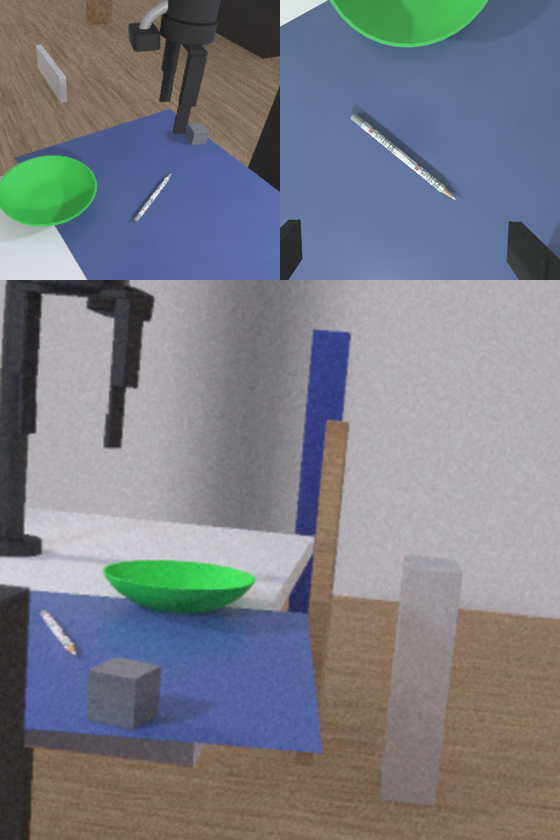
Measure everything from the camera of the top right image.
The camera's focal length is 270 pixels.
Q: For the pencil, what's the left/right correction for the gripper? [cm] Just the number. Use signs: + is right.
A: -0.4
Q: If I'm looking through this camera, how far away is the pencil? [cm] Just the number.
A: 28.2
Q: In the wrist cam view, is the pencil up or down from where the gripper points, and by how much? [cm] Just the number. Positive means down.
A: -0.7
